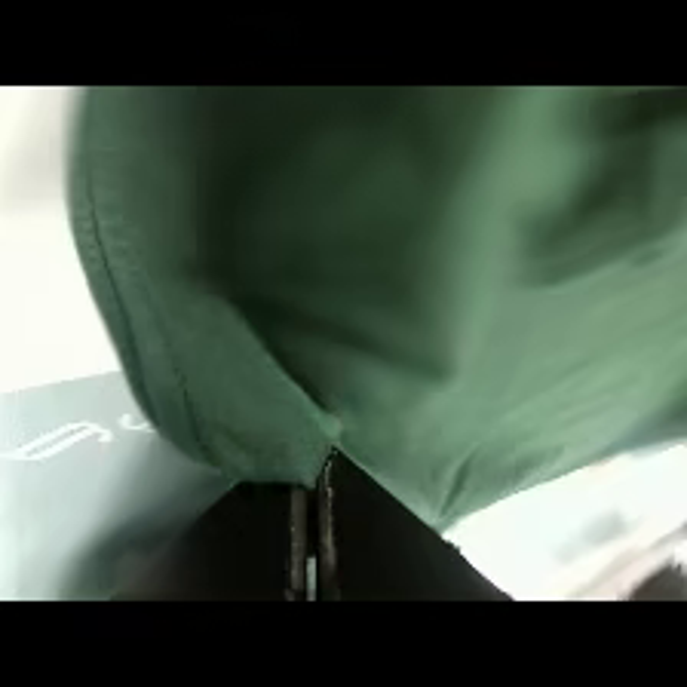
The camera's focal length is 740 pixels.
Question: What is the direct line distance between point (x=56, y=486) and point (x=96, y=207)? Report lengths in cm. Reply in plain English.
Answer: The 3D distance between point (x=56, y=486) and point (x=96, y=207) comes to 9.1 cm.

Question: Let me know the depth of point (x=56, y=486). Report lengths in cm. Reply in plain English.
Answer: The distance from the camera to point (x=56, y=486) is 22.6 cm.

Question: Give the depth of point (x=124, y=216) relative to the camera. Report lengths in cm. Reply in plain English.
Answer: From where the picture was taken, point (x=124, y=216) is about 19.0 cm away.

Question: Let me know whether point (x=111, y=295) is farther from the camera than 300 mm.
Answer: No

